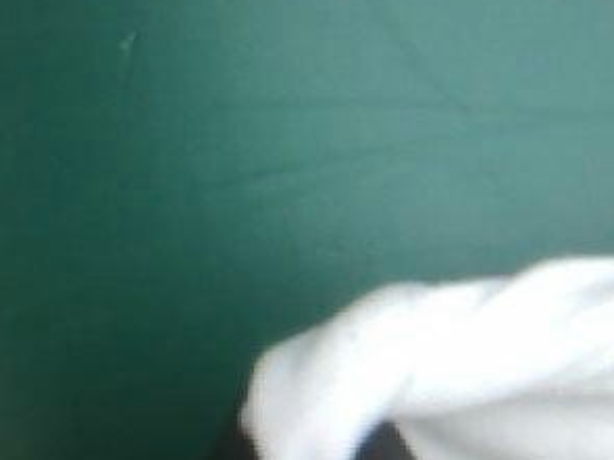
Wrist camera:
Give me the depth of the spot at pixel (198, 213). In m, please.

about 0.162 meters

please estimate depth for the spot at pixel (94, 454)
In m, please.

about 0.160 meters

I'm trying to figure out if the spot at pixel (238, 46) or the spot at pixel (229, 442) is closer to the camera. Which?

the spot at pixel (229, 442)

